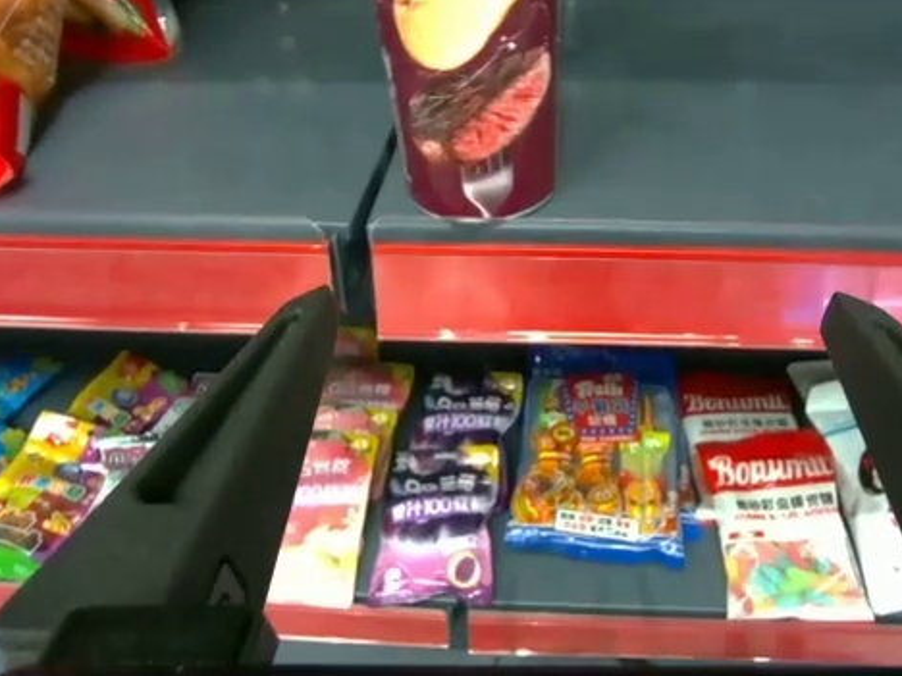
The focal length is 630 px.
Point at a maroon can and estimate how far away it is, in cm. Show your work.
Pixel: (467, 99)
Edges: (394, 102), (556, 102)
Size in the image = 556 - 394 = 162 px
Actual size ~ 6.0 cm
Distance from the camera = focal length * actual size / size in the image = 630 * 6.0 / 162 = 23.3 cm
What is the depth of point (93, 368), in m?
0.731
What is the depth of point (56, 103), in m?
0.339
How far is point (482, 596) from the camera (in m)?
0.543
